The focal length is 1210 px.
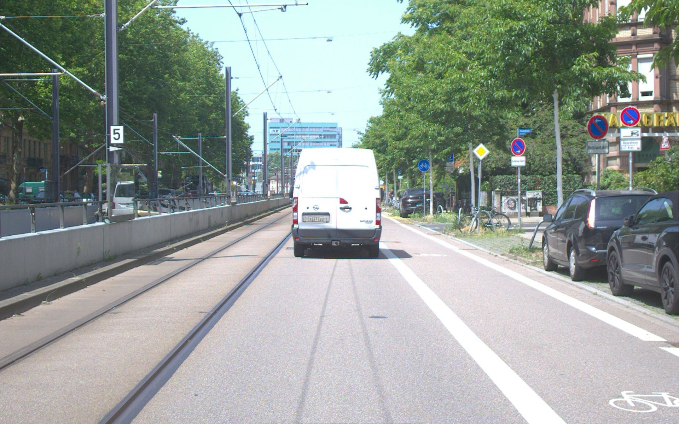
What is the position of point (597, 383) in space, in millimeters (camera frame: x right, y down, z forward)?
(2120, 1428, 9885)

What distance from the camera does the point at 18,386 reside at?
31.2 feet

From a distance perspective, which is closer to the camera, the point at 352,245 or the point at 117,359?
the point at 117,359

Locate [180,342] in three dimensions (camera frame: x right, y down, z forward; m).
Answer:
(-1.59, 1.35, 12.24)

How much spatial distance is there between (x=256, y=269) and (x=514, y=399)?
1463cm

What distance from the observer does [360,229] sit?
26564 mm

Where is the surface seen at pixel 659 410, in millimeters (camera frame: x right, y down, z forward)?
(2332, 1456, 8766)

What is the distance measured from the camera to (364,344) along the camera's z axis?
12.3m

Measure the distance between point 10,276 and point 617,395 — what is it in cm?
966

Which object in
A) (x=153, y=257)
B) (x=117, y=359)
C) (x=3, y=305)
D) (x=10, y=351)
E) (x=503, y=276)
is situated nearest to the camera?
(x=117, y=359)

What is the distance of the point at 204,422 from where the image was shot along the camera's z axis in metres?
8.14

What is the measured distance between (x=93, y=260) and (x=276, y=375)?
12.2 m

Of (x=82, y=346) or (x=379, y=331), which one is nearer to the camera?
(x=82, y=346)

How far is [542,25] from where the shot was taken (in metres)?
25.5

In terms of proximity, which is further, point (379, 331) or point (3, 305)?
point (3, 305)

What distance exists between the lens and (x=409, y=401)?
352 inches

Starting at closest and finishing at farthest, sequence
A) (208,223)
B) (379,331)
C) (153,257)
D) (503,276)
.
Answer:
1. (379,331)
2. (503,276)
3. (153,257)
4. (208,223)

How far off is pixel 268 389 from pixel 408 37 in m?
60.0

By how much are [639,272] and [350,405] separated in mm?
8962

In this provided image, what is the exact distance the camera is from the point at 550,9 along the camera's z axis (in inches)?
1018

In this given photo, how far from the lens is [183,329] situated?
43.8ft

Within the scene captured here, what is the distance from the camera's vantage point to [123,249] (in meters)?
24.8

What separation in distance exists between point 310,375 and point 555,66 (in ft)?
60.5
